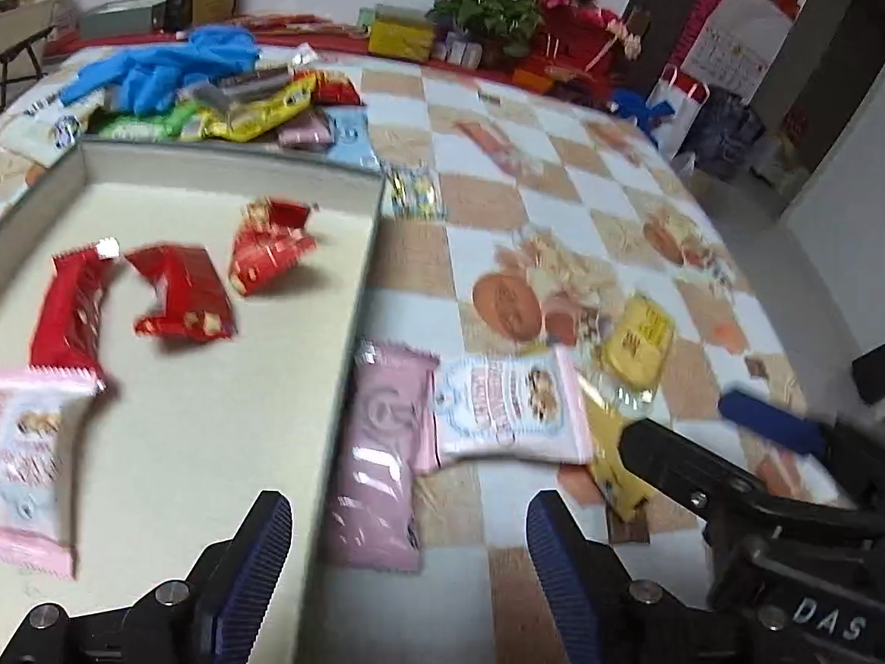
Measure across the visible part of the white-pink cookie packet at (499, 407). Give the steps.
Physical size ~ 4.3 cm
Opposite edges: (496, 356), (503, 455)
Size in the image = sqrt((503 - 496)**2 + (455 - 356)**2) = 99 px
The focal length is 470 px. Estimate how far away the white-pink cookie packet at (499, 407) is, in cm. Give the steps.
Distance = focal length * physical size / size in the image = 470 * 4.3 / 99 = 20.4 cm
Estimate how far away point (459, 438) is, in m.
0.186
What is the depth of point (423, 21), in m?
0.975
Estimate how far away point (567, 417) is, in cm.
19.8
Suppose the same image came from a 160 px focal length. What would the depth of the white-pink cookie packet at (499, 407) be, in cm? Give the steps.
Distance = focal length * physical size / size in the image = 160 * 4.3 / 99 = 6.9 cm
